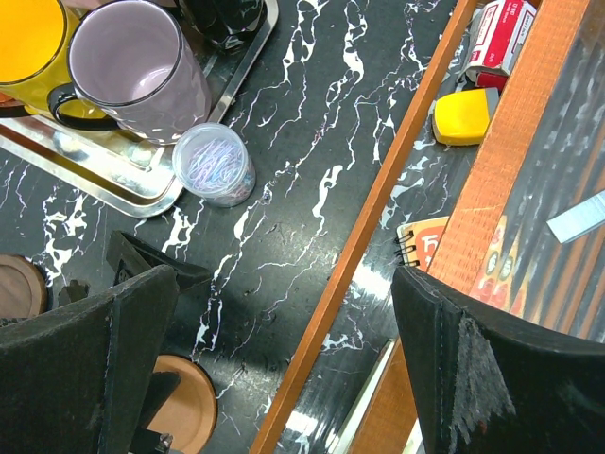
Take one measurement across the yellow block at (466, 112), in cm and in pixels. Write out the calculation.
Actual span ~ 4.5 cm
Opposite edges: (466, 91), (466, 145)
Span in the image = 145 - 91 = 54 px
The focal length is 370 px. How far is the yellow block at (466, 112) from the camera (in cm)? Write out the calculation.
Depth = focal length * actual span / span in the image = 370 * 4.5 / 54 = 30.8 cm
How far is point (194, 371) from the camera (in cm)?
31.4
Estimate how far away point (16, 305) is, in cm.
33.6
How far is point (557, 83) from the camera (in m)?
0.175
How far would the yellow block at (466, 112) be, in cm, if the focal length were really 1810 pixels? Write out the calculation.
Depth = focal length * actual span / span in the image = 1810 * 4.5 / 54 = 150.8 cm
